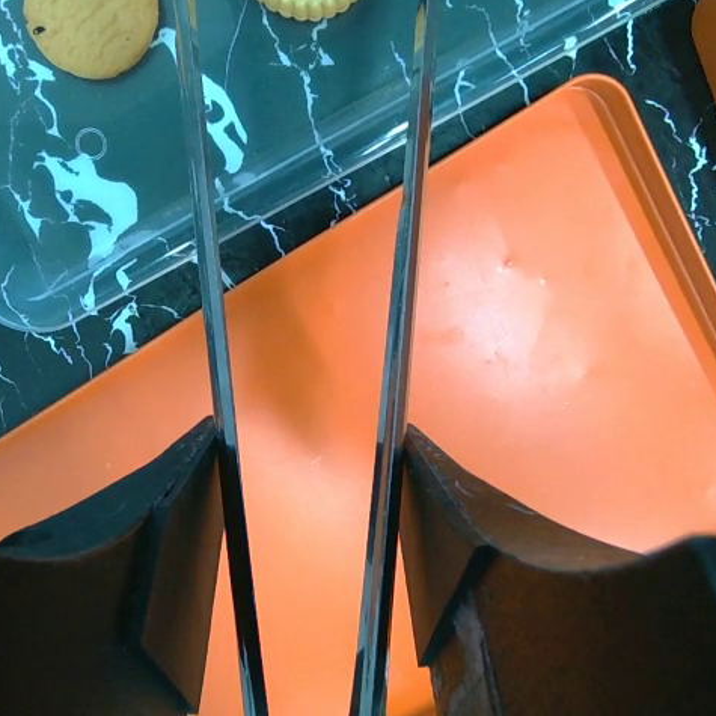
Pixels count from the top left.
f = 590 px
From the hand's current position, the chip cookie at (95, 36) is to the left.
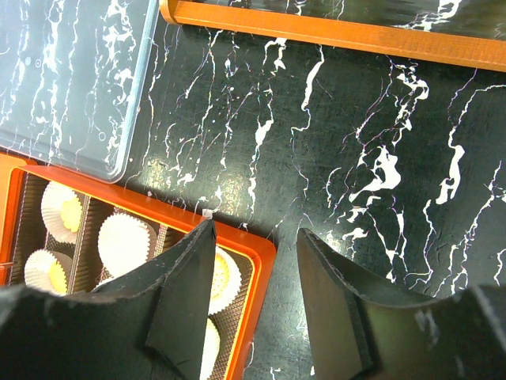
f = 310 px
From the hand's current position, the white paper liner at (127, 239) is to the left.
